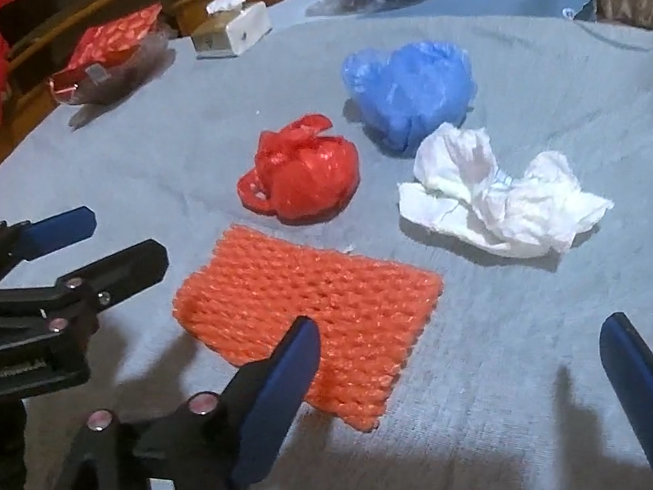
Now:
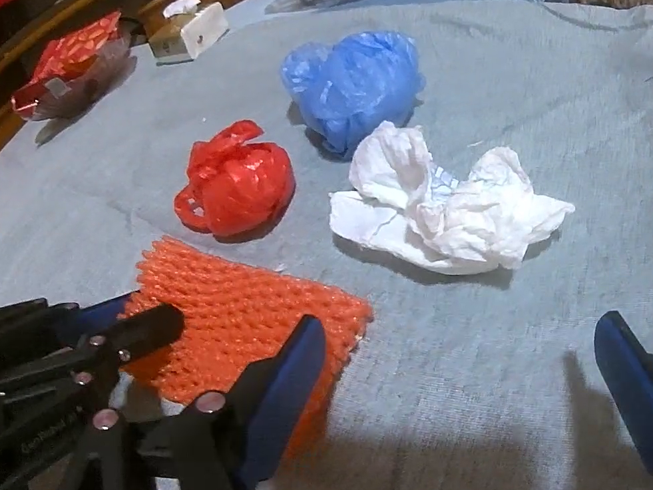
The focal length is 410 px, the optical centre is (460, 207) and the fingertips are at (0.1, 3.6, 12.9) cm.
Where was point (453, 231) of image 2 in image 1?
[514, 218]
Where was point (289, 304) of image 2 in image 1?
[363, 278]
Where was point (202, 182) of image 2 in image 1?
[272, 168]
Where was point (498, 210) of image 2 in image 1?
[552, 202]
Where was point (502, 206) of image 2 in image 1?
[555, 199]
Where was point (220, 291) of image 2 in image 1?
[289, 269]
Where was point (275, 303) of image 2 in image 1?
[349, 278]
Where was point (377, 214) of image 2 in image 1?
[441, 203]
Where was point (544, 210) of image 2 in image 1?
[589, 204]
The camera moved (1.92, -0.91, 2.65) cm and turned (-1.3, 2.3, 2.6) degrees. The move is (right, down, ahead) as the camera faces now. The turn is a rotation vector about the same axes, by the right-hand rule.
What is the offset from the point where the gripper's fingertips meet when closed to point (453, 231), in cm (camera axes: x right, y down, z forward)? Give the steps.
Match in image 1: (514, 218)
Lens distortion: small
Without the rotation = (514, 218) rotated by (1.3, -2.3, -2.6) degrees = (498, 207)
Parallax in x = 498 - 453 = 45 px
Pixels from centre = 498 - 460 = 38 px
Depth = (focal length * move right - pixels from centre * move ahead) / parallax = (410 * 1.92 - 38 * 2.65) / 45 = (787.2 - 100.7) / 45 = 686.5 / 45 = 15.3 cm
Right of the camera = (x - centre x) * depth / focal length = (453 - 460) * 15.3 / 410 = -0.3 cm
Down from the camera = (y - centre y) * depth / focal length = (231 - 207) * 15.3 / 410 = 0.9 cm
From the fingertips = (right, down, depth) - fingertips = (-0.3, 0.9, 15.3) - (0.1, 3.6, 12.9) = (-0.4, -2.7, 2.4) cm
Is that point where the fingertips would close? no
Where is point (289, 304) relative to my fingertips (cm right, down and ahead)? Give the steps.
Match in image 1: (363, 278)
Lens distortion: too large to triangulate
Depth by eye ≈ 14.5 cm
Right of the camera ≈ -6.6 cm
Down from the camera ≈ 3.7 cm
From the fingertips = (right, down, depth) - fingertips = (-6.6, 3.7, 14.5) - (0.1, 3.6, 12.9) = (-6.7, 0.1, 1.6) cm
Is that point where the fingertips would close? no
